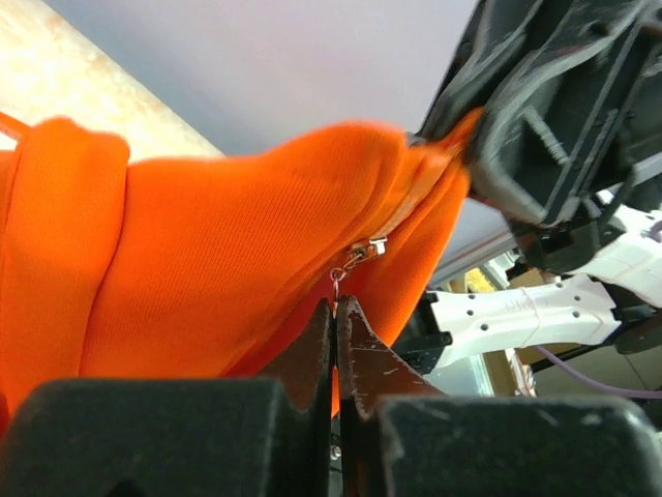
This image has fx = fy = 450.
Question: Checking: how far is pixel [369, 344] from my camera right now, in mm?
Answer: 101

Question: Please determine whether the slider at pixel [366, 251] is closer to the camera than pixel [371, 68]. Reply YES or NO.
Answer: YES

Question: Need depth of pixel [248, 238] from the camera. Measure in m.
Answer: 0.120

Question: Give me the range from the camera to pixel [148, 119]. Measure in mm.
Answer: 501

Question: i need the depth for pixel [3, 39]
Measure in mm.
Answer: 396

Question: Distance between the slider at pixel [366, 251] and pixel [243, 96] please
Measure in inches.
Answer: 21.4

